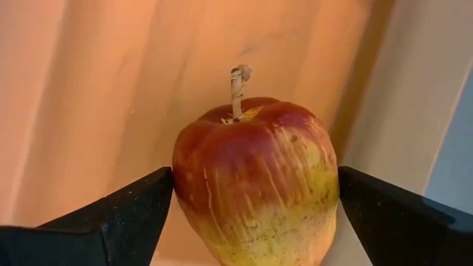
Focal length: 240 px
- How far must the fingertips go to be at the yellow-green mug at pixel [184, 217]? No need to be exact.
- I can't tell, because I don't see any yellow-green mug.
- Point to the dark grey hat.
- I can't see the dark grey hat here.
